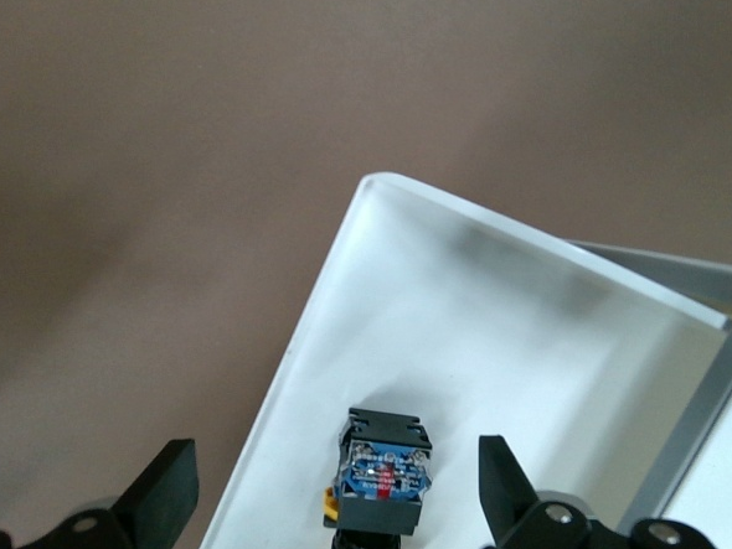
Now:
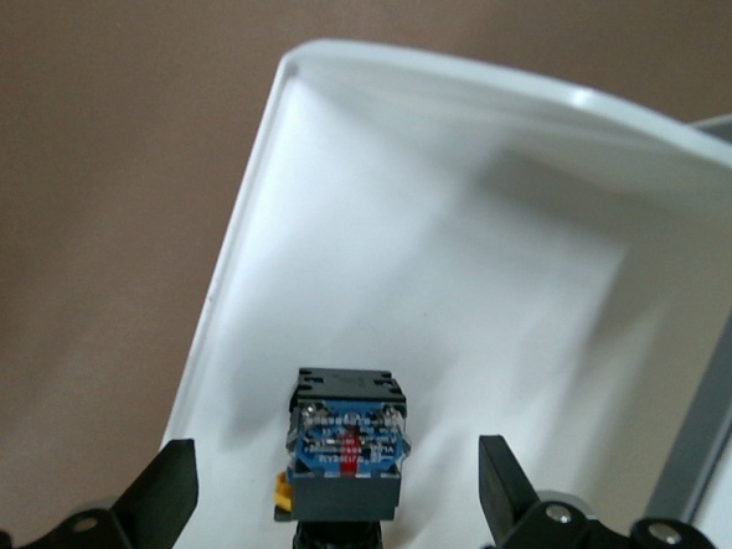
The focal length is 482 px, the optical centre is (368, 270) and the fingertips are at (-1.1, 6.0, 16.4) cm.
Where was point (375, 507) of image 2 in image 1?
[399, 524]
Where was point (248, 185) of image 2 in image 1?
[329, 267]
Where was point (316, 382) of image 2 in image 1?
[363, 423]
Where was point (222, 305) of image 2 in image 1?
[296, 356]
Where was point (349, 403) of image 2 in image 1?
[389, 445]
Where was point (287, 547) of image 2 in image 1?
[327, 545]
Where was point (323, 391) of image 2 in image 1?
[370, 434]
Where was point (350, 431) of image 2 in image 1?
[387, 466]
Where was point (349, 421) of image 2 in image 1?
[388, 459]
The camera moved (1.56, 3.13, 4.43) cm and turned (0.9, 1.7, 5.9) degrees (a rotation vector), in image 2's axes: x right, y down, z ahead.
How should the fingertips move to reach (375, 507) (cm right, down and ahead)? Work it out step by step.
In image 1: (399, 524)
Lens distortion: small
Corrected for the turn = (399, 524) rotated by (-0.9, -1.7, -5.9) degrees = (411, 529)
Parallax in x = 411 - 375 = 36 px
Pixels from centre = 411 - 368 = 43 px
Depth = (focal length * move right - pixels from centre * move ahead) / parallax = (482 * 1.56 - 43 * 4.43) / 36 = (751.92 - 190.49) / 36 = 561.43 / 36 = 15.6 cm
Right of the camera = (x - centre x) * depth / focal length = (375 - 368) * 15.6 / 482 = 0.2 cm
Down from the camera = (y - centre y) * depth / focal length = (507 - 270) * 15.6 / 482 = 7.7 cm
Offset = (right, down, depth) - fingertips = (0.2, 7.7, 15.6) - (-1.1, 6.0, 16.4) = (1.3, 1.7, -0.8) cm
If I closed now, would that point be between the fingertips? maybe
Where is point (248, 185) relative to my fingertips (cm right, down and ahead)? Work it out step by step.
In image 1: (329, 267)
Lens distortion: small
Corrected for the turn = (329, 267) rotated by (-0.9, -1.7, -5.9) degrees = (315, 279)
Parallax in y = 279 - 185 = 94 px
Pixels from centre = 279 - 270 = 9 px
Depth = (focal length * move down - pixels from centre * move ahead) / parallax = (482 * 3.13 - 9 * 4.43) / 94 = (1508.66 - 39.87) / 94 = 1468.79 / 94 = 15.6 cm
Right of the camera = (x - centre x) * depth / focal length = (248 - 368) * 15.6 / 482 = -3.9 cm
Down from the camera = (y - centre y) * depth / focal length = (185 - 270) * 15.6 / 482 = -2.8 cm
Offset = (right, down, depth) - fingertips = (-3.9, -2.8, 15.6) - (-1.1, 6.0, 16.4) = (-2.8, -8.8, -0.8) cm
If I closed now, would that point be between the fingertips? no
